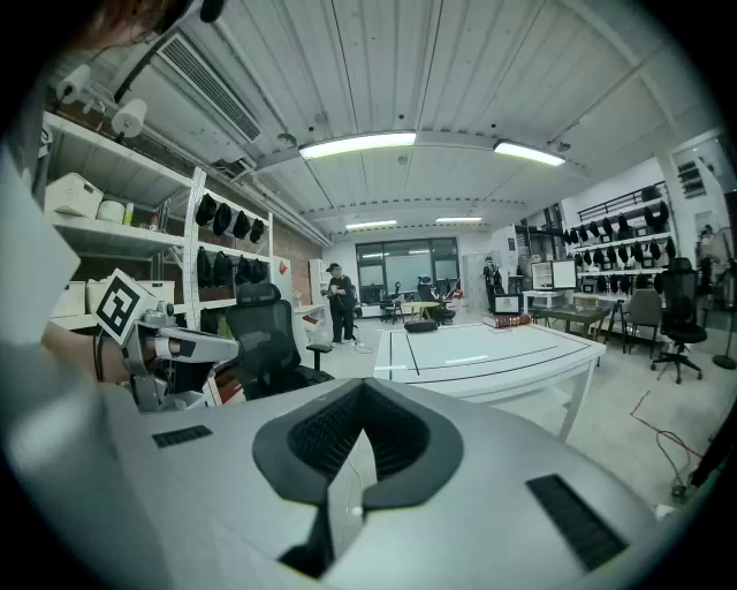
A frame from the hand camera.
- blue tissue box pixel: not in the image
- distance from camera to the case located at column 419, row 327: 0.9 m
- camera-to-pixel column 354, row 277 distance: 4.6 m
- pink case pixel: not in this picture
